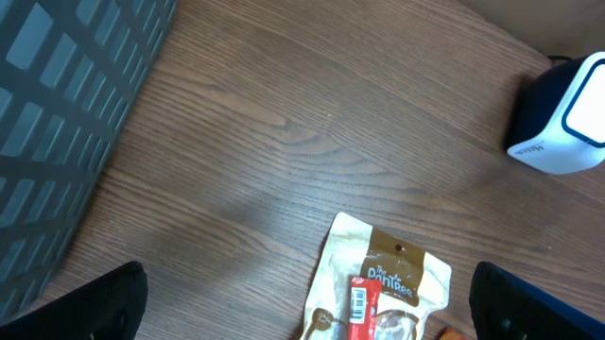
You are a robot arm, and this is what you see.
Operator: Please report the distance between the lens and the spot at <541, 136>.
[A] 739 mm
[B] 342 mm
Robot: B
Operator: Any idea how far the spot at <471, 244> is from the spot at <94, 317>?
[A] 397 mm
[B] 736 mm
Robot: A
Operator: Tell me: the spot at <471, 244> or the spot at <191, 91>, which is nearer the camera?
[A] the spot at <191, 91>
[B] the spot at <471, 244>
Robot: A
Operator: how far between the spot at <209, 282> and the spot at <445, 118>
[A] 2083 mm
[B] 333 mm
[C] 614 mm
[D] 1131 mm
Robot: B
